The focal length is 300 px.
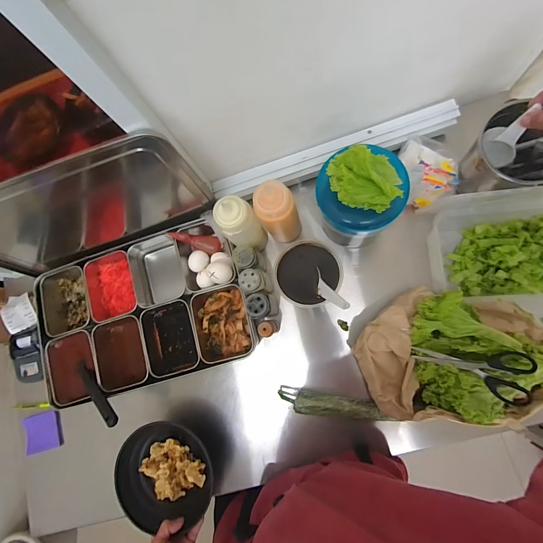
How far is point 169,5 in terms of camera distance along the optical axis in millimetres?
336

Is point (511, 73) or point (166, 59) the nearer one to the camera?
point (166, 59)

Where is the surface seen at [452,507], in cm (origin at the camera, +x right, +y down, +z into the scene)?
(15.6, 20.3, 25.5)

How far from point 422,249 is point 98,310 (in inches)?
26.68

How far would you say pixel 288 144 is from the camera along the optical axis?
1.857 feet

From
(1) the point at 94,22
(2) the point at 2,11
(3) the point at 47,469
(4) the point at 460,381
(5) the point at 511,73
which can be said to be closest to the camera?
(2) the point at 2,11

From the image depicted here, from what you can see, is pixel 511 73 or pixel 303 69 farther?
pixel 511 73

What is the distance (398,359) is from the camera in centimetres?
47.7

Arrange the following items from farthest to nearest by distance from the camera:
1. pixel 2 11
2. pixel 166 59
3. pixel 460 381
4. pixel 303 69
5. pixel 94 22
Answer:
1. pixel 303 69
2. pixel 460 381
3. pixel 166 59
4. pixel 94 22
5. pixel 2 11

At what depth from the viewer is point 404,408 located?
43.8cm

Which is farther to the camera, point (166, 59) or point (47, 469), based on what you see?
point (47, 469)

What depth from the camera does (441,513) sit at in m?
0.253

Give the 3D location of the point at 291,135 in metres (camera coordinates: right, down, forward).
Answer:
(0.038, -0.254, 0.554)

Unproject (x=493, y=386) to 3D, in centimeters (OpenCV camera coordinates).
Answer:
(30.8, 16.0, 41.2)

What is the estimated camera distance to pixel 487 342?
0.422 meters

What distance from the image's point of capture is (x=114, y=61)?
0.321 metres

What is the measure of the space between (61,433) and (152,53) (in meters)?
0.735

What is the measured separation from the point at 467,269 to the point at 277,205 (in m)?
0.362

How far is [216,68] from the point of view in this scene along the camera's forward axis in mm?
424

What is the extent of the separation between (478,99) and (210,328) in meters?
0.741

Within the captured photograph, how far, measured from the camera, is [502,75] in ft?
1.850

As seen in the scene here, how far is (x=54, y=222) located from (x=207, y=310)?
0.453 metres

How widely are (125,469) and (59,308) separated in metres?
0.365
